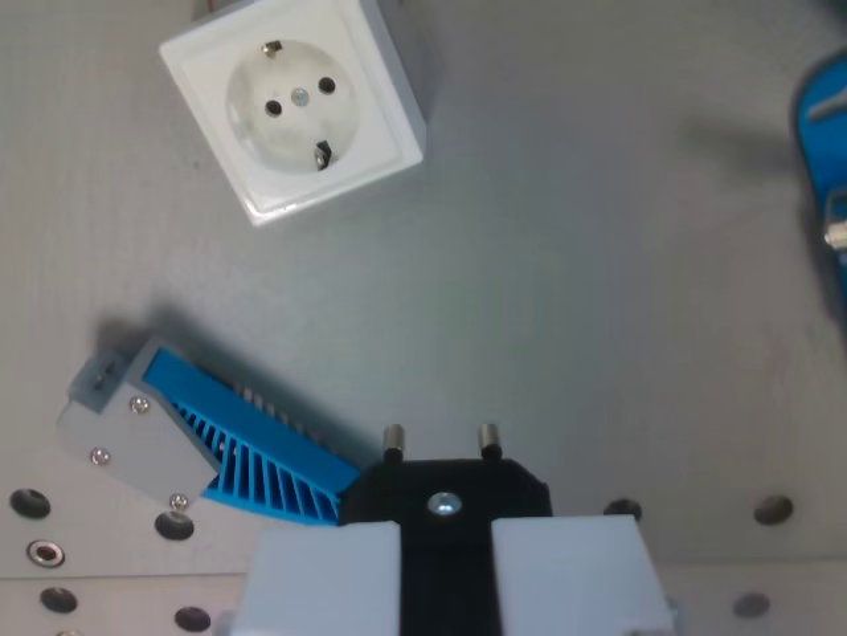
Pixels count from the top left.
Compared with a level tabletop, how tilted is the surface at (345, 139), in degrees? 68
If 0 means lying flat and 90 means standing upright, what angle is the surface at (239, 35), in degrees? 20
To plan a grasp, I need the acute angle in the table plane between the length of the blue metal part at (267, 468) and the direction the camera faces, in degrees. 49
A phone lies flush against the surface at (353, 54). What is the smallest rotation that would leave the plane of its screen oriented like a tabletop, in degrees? 6
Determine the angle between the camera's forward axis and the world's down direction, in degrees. 26
